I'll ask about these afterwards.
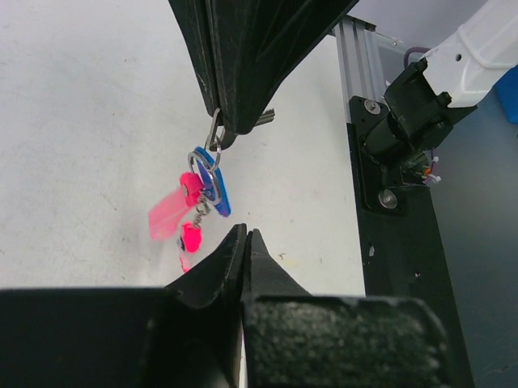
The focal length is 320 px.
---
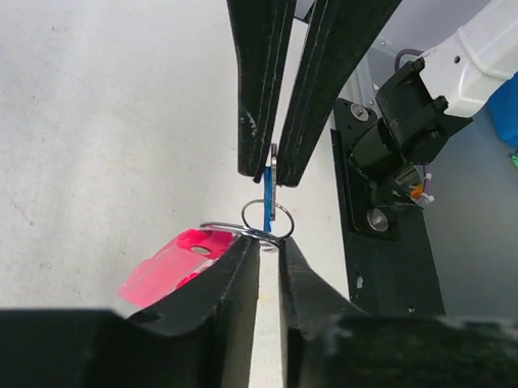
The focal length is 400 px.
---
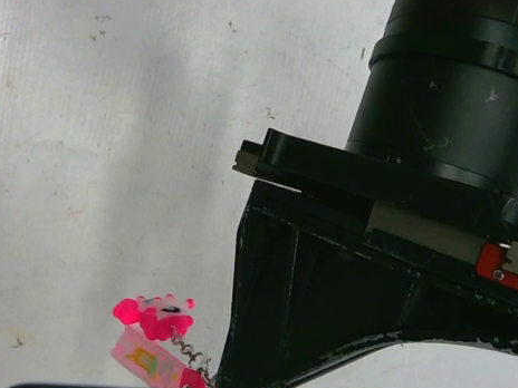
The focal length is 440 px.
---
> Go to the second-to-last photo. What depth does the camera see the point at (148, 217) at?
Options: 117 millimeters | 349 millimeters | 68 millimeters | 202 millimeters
349 millimeters
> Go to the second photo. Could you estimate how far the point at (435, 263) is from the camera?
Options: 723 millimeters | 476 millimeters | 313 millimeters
476 millimeters
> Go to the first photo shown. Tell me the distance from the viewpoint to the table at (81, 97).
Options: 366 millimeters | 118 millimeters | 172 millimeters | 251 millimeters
366 millimeters
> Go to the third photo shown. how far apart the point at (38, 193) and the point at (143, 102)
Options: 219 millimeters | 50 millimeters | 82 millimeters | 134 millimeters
82 millimeters
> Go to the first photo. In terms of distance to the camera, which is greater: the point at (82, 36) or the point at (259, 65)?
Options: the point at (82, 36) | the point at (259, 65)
the point at (82, 36)
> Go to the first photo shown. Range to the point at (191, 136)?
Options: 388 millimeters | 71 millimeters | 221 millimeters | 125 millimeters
388 millimeters
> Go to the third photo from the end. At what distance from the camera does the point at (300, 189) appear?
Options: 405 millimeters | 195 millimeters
405 millimeters
